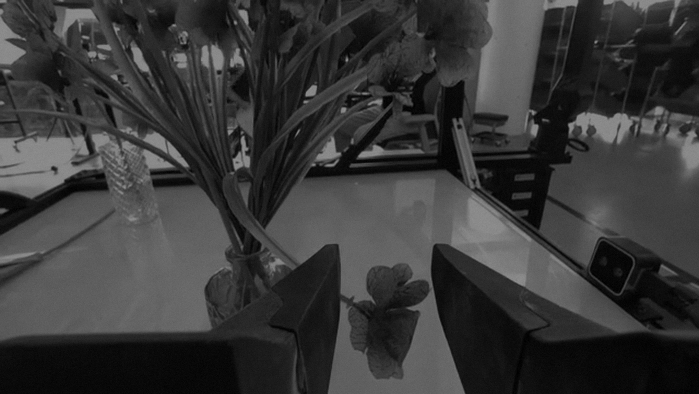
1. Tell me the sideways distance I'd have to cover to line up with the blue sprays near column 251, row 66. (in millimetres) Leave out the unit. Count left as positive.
59
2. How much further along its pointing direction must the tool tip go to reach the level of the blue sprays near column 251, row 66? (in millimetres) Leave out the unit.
86
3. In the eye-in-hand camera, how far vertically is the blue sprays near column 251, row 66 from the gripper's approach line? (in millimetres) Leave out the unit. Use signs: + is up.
58
